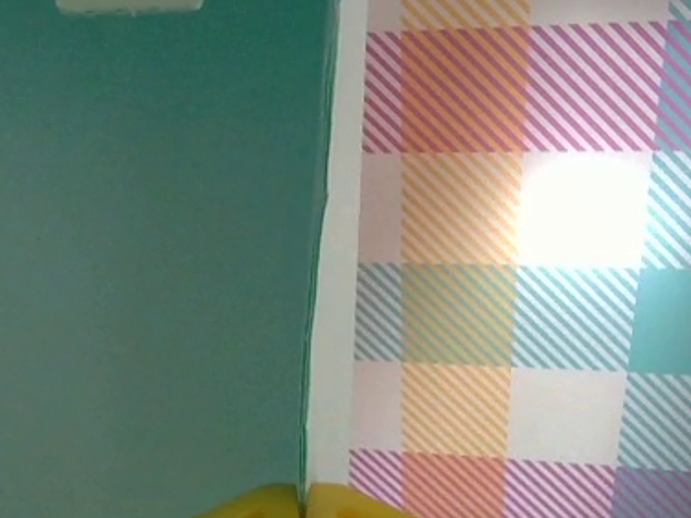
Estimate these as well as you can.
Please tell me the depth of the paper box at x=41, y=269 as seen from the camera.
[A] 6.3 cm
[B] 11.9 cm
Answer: B
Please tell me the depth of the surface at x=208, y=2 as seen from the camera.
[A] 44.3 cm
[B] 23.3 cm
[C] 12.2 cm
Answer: C
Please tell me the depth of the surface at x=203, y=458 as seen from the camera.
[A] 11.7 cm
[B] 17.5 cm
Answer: A
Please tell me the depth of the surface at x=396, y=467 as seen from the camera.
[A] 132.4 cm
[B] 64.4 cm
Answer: B
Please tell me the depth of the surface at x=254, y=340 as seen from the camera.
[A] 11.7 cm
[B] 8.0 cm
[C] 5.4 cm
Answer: A
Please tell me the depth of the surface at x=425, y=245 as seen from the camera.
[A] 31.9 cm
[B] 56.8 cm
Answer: B
